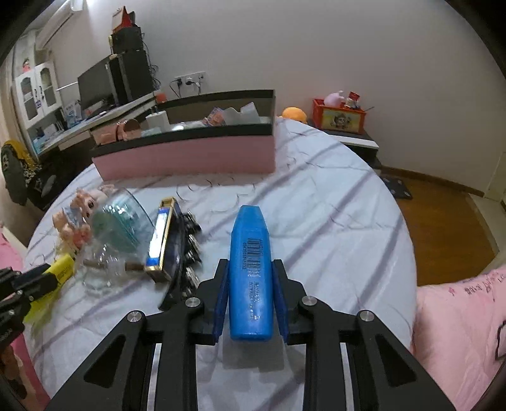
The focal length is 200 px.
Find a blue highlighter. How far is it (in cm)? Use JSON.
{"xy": [249, 271], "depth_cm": 10.6}
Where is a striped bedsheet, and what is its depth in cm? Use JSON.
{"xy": [316, 221], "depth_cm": 15.7}
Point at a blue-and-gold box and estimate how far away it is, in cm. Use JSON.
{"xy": [161, 237], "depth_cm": 13.9}
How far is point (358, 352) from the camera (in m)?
0.052
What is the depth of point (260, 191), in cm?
19.1
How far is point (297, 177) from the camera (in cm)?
20.2
